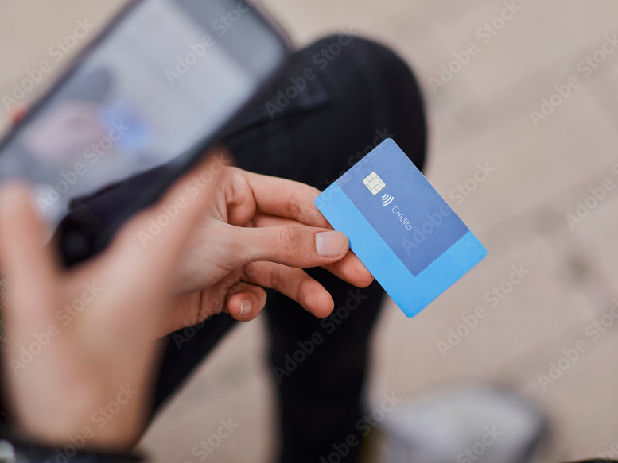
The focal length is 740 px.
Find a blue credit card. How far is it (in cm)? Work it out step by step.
Position in the image: (401, 228)
Endpoints: (351, 167), (448, 285)
Apparent size = √((448 - 351)² + (285 - 167)²) = 153 px
Real size ≈ 8.5 cm
Distance = focal length · real size / apparent size = 740 · 8.5 / 153 = 41.1 cm
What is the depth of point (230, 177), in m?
0.462
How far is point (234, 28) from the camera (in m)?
0.496
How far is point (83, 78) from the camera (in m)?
0.500
